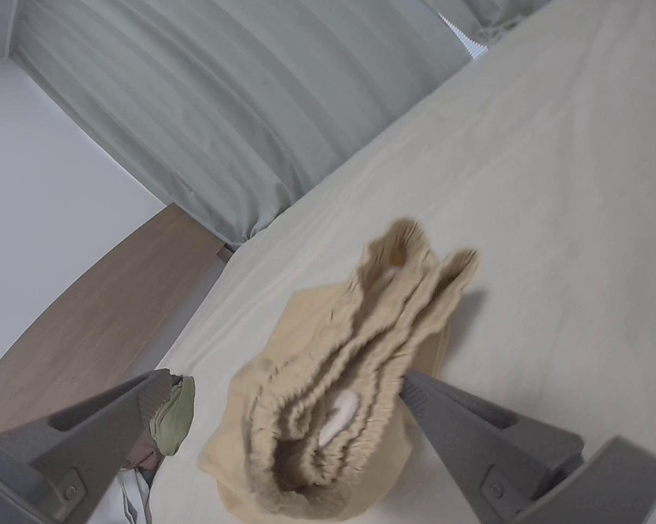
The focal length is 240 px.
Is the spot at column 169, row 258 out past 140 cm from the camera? No.
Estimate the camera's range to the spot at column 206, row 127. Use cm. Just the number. 92.4
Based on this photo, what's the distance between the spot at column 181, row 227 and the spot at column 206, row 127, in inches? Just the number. 21.6
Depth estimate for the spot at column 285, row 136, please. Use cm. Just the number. 93.0
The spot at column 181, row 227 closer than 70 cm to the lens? No.
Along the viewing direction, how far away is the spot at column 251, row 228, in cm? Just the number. 123.8
